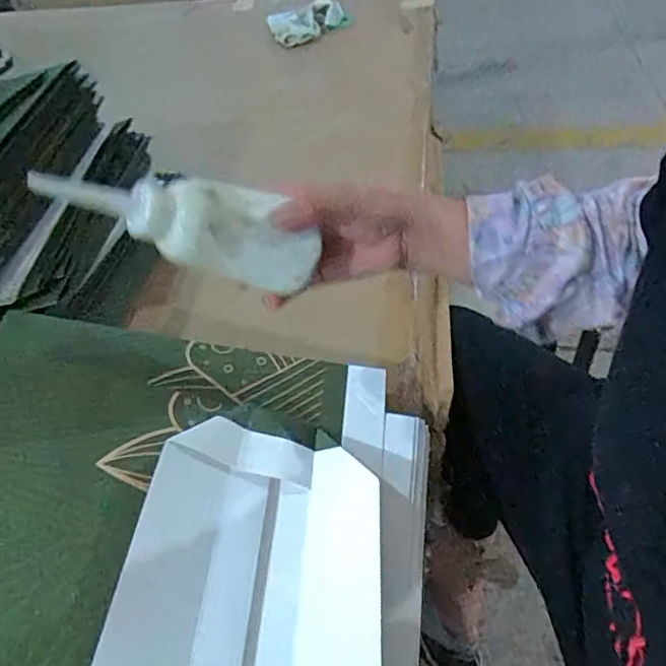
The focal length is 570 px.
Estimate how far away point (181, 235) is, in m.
0.314
